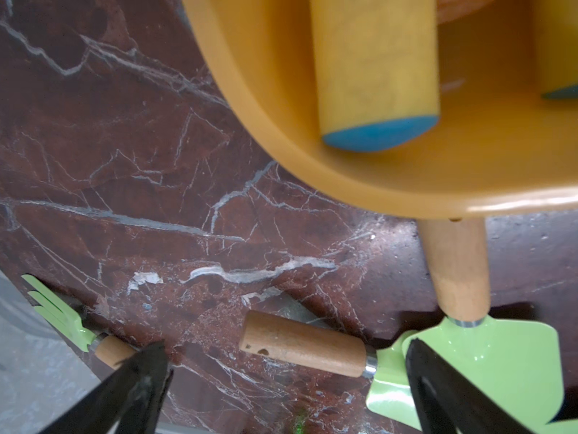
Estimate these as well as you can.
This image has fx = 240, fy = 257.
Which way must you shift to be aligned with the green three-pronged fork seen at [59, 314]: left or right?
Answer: left
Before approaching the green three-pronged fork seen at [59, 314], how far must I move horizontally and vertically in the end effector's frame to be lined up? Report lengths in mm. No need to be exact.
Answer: left: 249 mm; down: 123 mm
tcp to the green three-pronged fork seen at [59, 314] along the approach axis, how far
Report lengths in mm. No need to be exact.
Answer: roughly 131 mm
